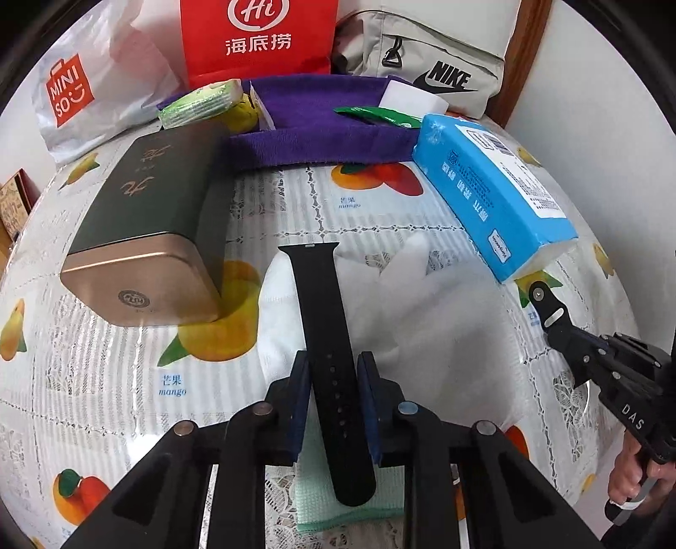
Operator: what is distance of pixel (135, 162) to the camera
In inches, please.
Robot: 4.1
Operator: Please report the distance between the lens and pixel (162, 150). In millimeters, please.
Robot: 111
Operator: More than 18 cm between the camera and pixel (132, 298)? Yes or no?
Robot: No
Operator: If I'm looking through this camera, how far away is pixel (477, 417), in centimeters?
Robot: 11.8
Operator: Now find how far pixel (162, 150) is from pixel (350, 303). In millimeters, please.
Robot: 142
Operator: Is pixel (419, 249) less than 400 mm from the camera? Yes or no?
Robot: Yes
